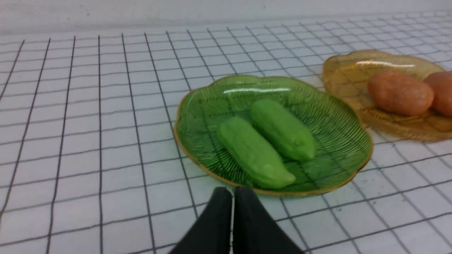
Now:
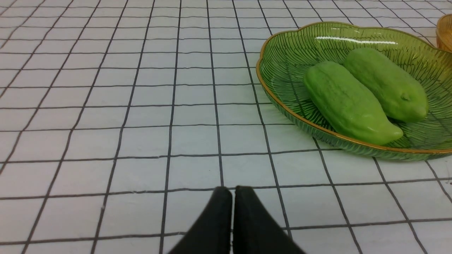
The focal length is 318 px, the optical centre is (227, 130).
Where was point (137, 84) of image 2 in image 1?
[63, 153]
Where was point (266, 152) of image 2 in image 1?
[191, 205]
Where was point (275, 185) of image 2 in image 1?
hidden
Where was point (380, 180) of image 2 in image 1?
[285, 215]
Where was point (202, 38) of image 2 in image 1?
[123, 96]
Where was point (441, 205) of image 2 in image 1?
[333, 230]
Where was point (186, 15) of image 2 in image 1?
[106, 72]
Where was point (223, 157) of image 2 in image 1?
[152, 217]
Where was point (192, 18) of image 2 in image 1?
[112, 75]
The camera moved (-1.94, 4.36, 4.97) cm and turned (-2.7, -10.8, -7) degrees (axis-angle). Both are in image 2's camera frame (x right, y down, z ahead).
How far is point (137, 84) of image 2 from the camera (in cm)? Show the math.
Match in image 1: (63, 153)
Lens distortion: small
Without the rotation = (63, 153) rotated by (2.7, 10.8, 7) degrees = (132, 122)
Parallax in y = 122 - 84 = 38 px
Pixels from centre = 122 - 130 = -8 px
Depth = (focal length · move down - pixels from centre · move ahead) / parallax = (318 · 4.36 - (-8) · 4.97) / 38 = (1386.48 - (-39.76)) / 38 = 1426.24 / 38 = 37.5 cm
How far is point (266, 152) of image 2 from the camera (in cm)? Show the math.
Match in image 1: (191, 205)
Lens distortion: small
Without the rotation = (191, 205) rotated by (2.7, 10.8, 7) degrees = (243, 188)
Parallax in y = 188 - 152 = 36 px
Pixels from centre = 188 - 130 = 58 px
Depth = (focal length · move down - pixels from centre · move ahead) / parallax = (318 · 4.36 - 58 · 4.97) / 36 = (1386.48 - 288.26) / 36 = 1098.22 / 36 = 30.5 cm
